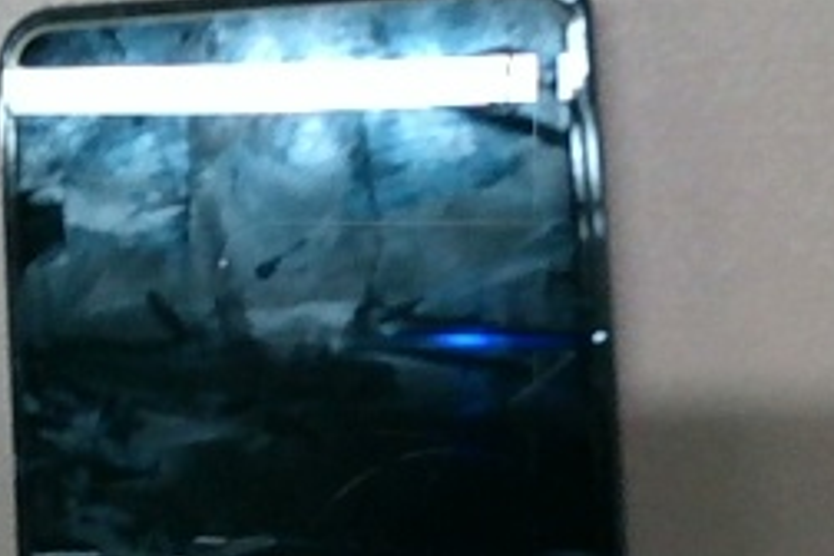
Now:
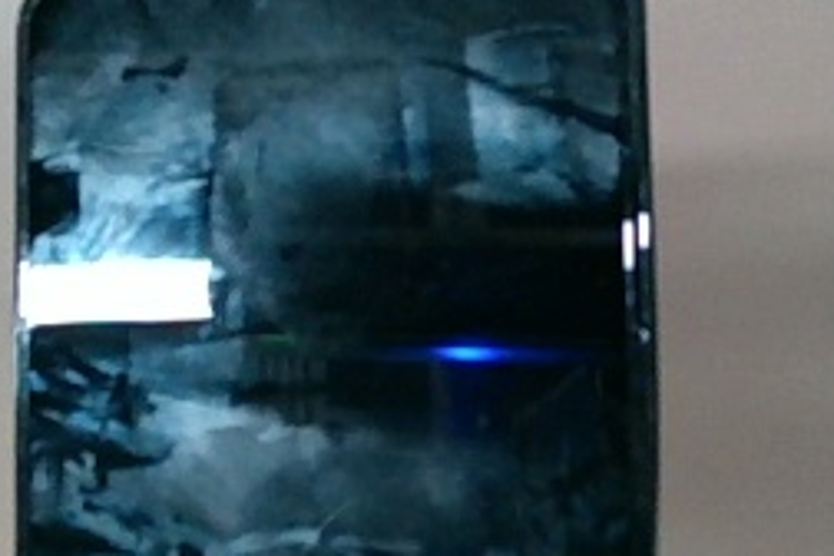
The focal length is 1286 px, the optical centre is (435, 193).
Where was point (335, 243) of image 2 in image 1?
moved
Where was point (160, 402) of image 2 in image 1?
moved
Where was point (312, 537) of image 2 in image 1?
moved
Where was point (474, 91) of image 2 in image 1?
moved
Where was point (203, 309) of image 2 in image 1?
moved
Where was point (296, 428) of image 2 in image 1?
moved
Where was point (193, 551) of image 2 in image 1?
moved
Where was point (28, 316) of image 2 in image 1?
moved
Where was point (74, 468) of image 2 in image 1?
moved
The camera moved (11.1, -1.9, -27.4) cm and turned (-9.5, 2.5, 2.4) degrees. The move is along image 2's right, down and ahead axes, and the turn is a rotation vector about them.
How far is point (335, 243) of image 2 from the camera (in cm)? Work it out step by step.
Same point in image 1: it moved, so can't triangulate
Estimated depth: about 14.5 cm
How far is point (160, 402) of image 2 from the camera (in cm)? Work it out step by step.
Same point in image 1: it moved, so can't triangulate
Estimated depth: about 14.6 cm
